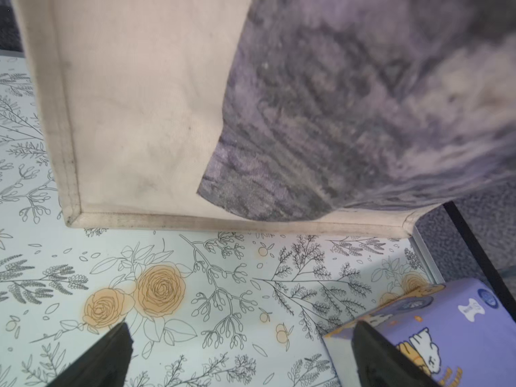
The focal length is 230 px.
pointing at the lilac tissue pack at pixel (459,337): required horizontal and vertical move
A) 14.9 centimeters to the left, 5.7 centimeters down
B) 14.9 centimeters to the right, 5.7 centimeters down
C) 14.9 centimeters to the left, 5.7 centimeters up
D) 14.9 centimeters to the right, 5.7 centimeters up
B) 14.9 centimeters to the right, 5.7 centimeters down
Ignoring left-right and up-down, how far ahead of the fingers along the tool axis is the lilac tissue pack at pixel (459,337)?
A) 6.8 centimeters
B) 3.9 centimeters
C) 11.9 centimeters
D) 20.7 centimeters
B) 3.9 centimeters
